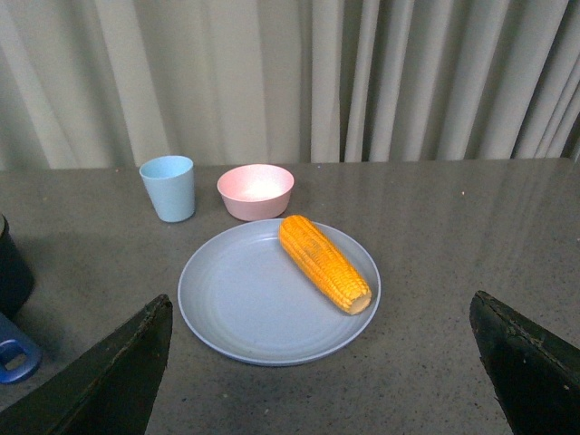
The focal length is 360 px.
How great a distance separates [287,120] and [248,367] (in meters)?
0.490

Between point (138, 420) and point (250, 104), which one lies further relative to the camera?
point (250, 104)

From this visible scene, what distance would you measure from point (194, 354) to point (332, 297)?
15.3 cm

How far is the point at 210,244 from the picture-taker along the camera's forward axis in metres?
0.469

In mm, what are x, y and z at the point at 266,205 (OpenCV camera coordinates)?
(-35, -25, 541)

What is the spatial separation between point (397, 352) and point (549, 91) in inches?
23.01

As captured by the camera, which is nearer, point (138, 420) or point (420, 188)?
point (138, 420)

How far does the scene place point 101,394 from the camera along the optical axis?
0.068 m

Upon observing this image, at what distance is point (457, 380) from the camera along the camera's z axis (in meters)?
0.334

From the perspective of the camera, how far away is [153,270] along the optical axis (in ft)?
1.540

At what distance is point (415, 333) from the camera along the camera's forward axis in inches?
15.00

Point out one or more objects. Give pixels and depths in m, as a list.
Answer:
- corn (324, 263): 0.405 m

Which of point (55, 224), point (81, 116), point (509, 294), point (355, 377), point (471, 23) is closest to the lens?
point (355, 377)

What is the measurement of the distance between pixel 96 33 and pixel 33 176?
1.018ft

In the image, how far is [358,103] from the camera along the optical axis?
26.03 inches

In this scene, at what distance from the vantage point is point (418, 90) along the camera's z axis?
664 millimetres

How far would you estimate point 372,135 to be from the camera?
0.717 metres

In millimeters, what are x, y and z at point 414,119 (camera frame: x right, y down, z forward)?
(241, -199, 698)
